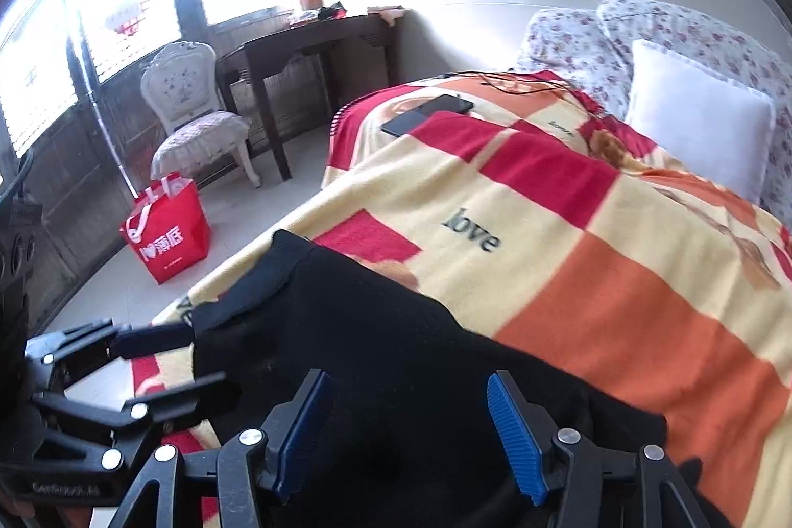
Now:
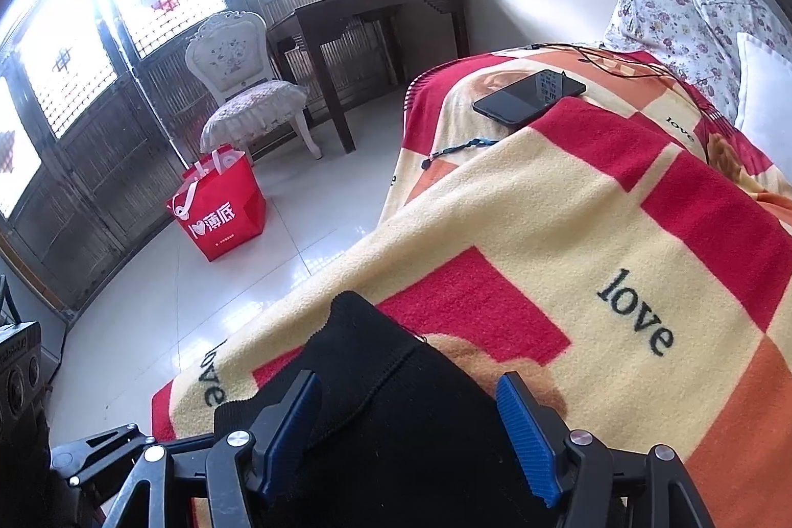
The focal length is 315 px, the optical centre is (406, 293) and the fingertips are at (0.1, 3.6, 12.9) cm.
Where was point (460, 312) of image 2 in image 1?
[351, 242]
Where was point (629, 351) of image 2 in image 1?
[463, 250]
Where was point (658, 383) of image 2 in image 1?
[487, 265]
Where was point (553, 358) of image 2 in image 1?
[409, 258]
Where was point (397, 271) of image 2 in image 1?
[313, 227]
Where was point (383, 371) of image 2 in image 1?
[299, 259]
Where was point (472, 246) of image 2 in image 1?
[362, 208]
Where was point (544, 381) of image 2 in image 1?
[402, 269]
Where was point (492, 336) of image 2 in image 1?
[370, 251]
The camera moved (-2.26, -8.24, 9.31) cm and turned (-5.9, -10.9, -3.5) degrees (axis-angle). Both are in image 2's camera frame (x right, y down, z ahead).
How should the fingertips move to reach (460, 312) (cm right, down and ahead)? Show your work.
Match in image 1: (351, 242)
Lens distortion: small
Corrected for the turn = (351, 242) rotated by (5.9, 10.9, 3.5) degrees = (415, 207)
Parallax in y = 207 - 312 = -105 px
Pixels from centre = 207 - 293 = -86 px
Depth = (focal length × move down - pixels from centre × move ahead) / parallax = (315 × (-8.24) - (-86) × 9.31) / (-105) = (-2595.6 - (-800.66)) / (-105) = -1794.94 / (-105) = 17.1 cm
Right of the camera = (x - centre x) × depth / focal length = (460 - 406) × 17.1 / 315 = 2.9 cm
Down from the camera = (y - centre y) × depth / focal length = (312 - 293) × 17.1 / 315 = 1.0 cm
Offset = (right, down, depth) - fingertips = (2.9, 1.0, 17.1) - (0.1, 3.6, 12.9) = (2.8, -2.6, 4.2) cm
Would the fingertips close on that exact spot? no
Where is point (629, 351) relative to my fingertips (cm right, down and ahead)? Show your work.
Match in image 1: (463, 250)
Lens distortion: too large to triangulate
Depth by eye ≈ 12.9 cm
Right of the camera ≈ 11.4 cm
Down from the camera ≈ 3.0 cm
Offset = (right, down, depth) - fingertips = (11.4, 3.0, 12.9) - (0.1, 3.6, 12.9) = (11.3, -0.6, 0.0) cm
Would the fingertips close on that exact spot? no
